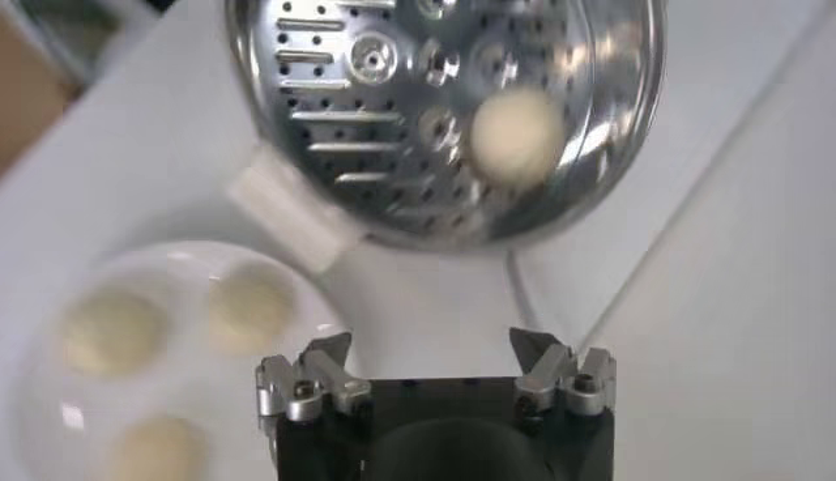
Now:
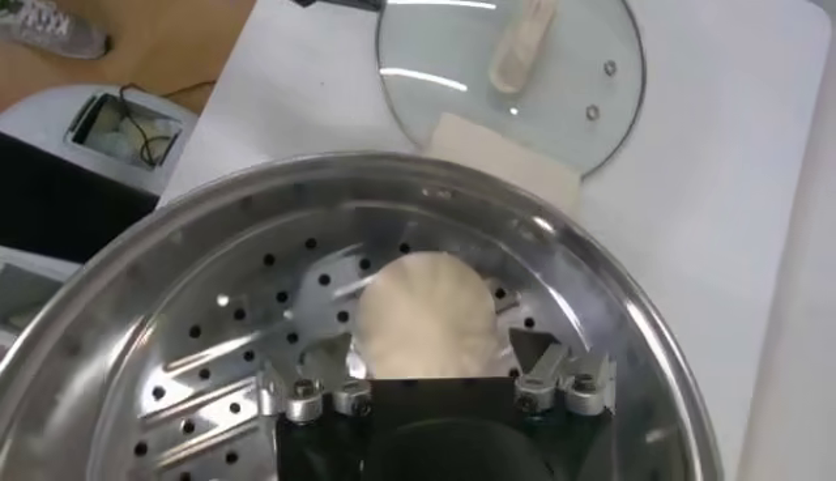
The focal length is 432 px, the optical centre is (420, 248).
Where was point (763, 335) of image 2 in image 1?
[693, 184]
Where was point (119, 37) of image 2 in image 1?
out of view
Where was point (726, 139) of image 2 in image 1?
[727, 36]
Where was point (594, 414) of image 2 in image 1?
on the gripper
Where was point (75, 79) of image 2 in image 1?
out of view
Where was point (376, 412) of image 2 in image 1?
on the gripper
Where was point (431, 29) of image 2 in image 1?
out of view
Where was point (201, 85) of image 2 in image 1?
out of view
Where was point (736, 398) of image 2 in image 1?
[658, 217]
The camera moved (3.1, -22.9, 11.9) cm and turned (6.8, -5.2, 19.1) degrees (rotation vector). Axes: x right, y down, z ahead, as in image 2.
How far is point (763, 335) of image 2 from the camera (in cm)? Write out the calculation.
In image 1: (693, 184)
Lens distortion: small
Without the rotation = (693, 184) rotated by (-6.8, 5.2, -19.1) degrees = (714, 137)
Parallax in y = 137 - 335 = -198 px
Pixels from centre = 137 - 248 = -111 px
Depth = (focal length * move down - pixels from centre * move ahead) / parallax = (432 * (-22.9) - (-111) * 11.9) / (-198) = (-9892.8 - (-1320.9)) / (-198) = -8571.9 / (-198) = 43.3 cm
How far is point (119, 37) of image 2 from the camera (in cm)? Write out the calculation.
In image 1: out of view, so can't triangulate
Estimated depth: about 113.4 cm
